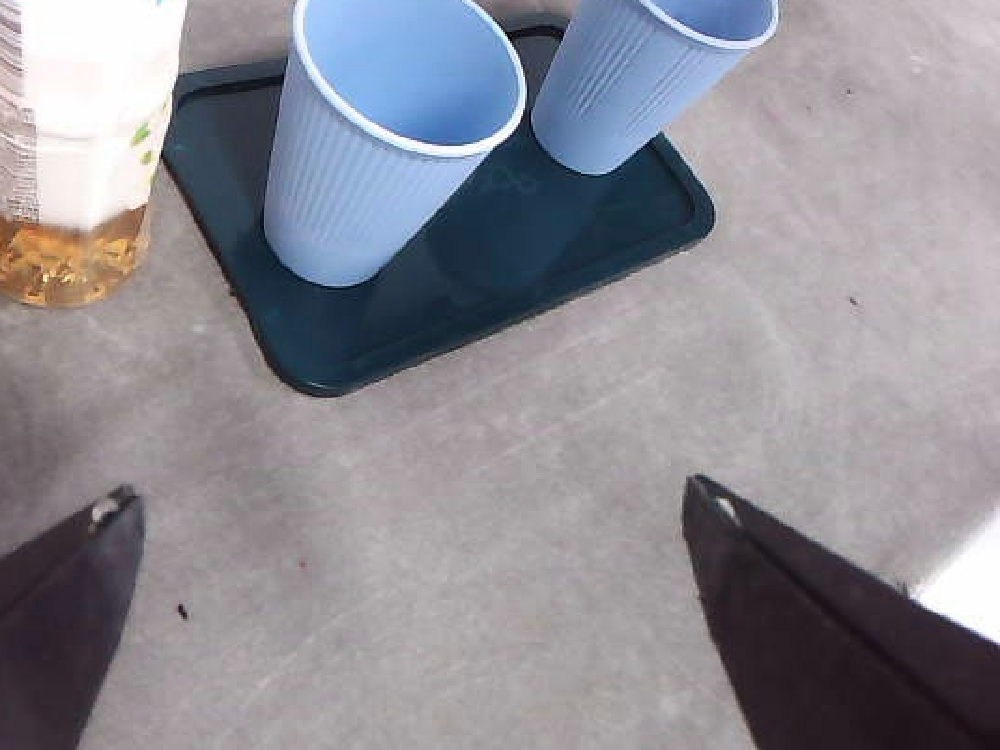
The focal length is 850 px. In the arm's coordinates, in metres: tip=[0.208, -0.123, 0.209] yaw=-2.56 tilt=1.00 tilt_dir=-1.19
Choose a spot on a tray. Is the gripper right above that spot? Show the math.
Tray: at (533, 234)
Going straight down, the gripper lands at: (242, 727)
Error right in the image ≈ 0.117 m
Error up in the image ≈ 0.225 m
Image right, in the arm's axes = (cos(yaw), sin(yaw)) = (cos(-2.56), sin(-2.56)) = (-0.836, -0.549)
Image up, in the arm's axes = (-sin(yaw), cos(yaw)) = (0.549, -0.836)
Move = error right × image right + error up × image up = 0.117 × (-0.836, -0.549) + 0.225 × (0.549, -0.836) = (0.026, -0.252) m
Goal = tip + move = (0.208, -0.123) + (0.026, -0.252) = (0.234, -0.375) m
Length of the move = √(0.026² + (-0.252)²) = 0.253 m
Lined up (within 0.02 m)? 0.253 ≥ 0.02, so no
